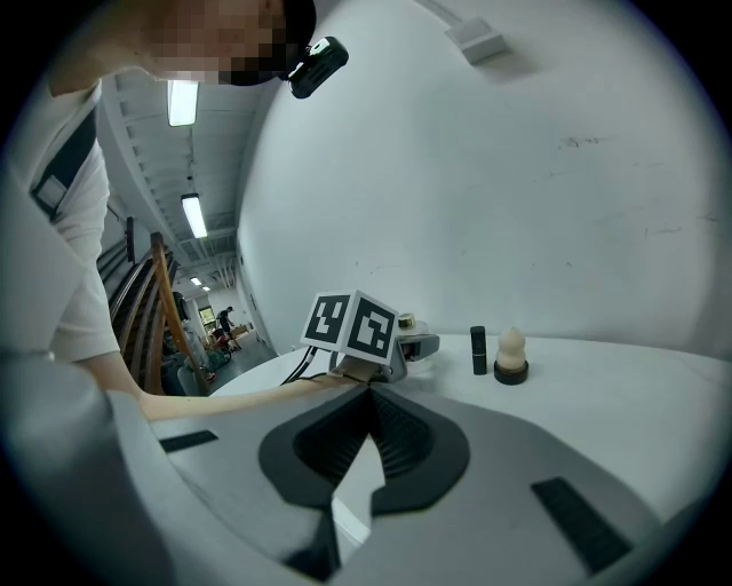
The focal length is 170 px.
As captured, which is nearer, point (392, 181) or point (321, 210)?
point (392, 181)

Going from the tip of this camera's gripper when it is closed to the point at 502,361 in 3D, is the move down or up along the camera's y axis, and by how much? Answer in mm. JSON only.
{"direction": "down", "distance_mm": 34}

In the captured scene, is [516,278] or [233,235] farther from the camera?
[233,235]

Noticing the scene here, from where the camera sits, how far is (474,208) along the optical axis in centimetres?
26.7

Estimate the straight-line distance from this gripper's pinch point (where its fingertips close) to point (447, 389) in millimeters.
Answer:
191

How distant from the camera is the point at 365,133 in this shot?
1.189ft

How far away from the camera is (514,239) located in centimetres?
23.4

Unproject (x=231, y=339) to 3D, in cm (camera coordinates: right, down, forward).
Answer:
(-397.1, 129.6, 416.8)

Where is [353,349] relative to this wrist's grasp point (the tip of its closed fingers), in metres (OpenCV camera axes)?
(-0.007, -0.002, 0.051)

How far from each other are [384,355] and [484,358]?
154mm

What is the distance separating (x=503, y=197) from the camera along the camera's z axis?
0.224m

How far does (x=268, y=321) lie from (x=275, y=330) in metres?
0.324

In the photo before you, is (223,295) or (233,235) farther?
(223,295)

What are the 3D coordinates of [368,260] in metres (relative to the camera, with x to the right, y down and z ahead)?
(0.001, -0.100, 0.498)

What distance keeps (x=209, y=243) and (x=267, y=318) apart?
7.541 ft

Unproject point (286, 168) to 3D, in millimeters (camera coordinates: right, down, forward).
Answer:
(-412, -634, 708)

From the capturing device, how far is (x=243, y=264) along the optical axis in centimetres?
274.0

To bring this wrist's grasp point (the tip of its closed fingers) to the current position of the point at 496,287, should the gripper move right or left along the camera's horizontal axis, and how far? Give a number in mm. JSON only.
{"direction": "right", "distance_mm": 246}

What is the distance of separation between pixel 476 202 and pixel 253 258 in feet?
7.427

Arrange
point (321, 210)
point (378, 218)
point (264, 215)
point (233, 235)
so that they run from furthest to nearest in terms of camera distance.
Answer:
1. point (233, 235)
2. point (264, 215)
3. point (321, 210)
4. point (378, 218)

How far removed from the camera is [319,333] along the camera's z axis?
17.3 cm

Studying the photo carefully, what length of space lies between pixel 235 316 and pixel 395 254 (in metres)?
5.681

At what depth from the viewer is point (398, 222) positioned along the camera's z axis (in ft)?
1.280

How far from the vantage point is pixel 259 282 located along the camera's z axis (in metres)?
1.925

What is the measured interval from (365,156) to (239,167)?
2.250 meters

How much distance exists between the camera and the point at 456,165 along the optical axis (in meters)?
0.258

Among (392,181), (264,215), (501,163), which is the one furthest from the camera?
(264,215)
